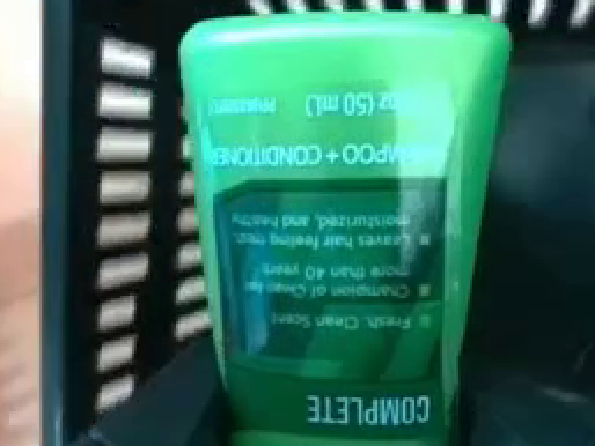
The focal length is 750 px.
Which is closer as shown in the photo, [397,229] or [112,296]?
[397,229]

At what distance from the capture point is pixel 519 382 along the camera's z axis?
9.2 centimetres

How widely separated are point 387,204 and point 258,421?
28 mm

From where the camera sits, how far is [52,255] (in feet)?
0.352

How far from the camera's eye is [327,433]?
0.262ft

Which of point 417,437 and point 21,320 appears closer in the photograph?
point 417,437

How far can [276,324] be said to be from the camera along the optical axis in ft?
0.258

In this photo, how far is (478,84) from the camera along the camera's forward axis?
0.075 meters

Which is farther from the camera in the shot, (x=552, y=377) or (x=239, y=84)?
(x=552, y=377)

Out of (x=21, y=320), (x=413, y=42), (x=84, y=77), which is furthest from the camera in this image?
(x=21, y=320)

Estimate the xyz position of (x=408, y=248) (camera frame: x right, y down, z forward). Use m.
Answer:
(0.011, 0.003, 0.076)

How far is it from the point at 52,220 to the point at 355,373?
53 mm

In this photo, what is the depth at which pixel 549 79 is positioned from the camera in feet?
0.461

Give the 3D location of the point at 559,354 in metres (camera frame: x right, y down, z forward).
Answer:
(0.049, 0.025, 0.144)

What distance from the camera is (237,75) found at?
3.03 inches

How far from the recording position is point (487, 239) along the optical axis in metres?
0.145

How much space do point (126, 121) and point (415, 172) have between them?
0.193ft

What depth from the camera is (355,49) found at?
0.074 m

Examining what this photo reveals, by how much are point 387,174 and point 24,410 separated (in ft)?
0.439

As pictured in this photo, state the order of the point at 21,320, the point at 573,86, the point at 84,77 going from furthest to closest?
the point at 21,320, the point at 573,86, the point at 84,77

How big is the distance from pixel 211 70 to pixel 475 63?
26 millimetres

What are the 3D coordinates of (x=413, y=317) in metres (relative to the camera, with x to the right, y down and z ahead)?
(0.012, 0.010, 0.077)
